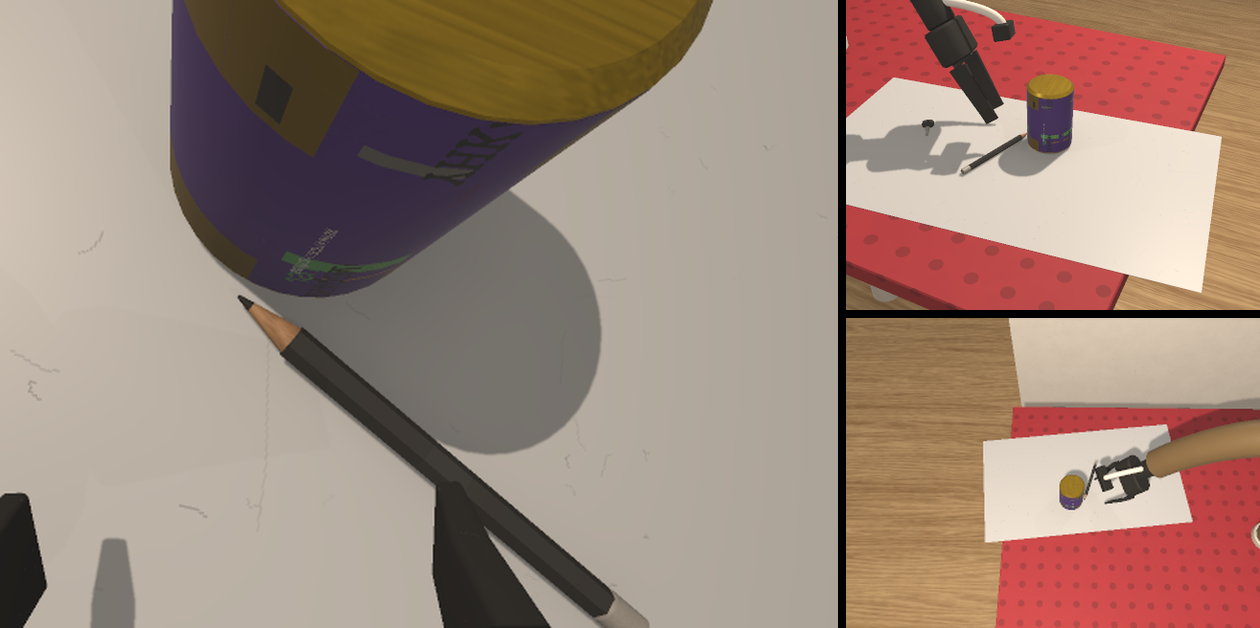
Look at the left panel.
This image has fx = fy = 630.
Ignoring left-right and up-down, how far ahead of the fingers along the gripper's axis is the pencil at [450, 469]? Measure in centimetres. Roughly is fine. About 4 centimetres.
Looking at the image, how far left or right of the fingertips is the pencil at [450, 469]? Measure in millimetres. Right by 49 millimetres.
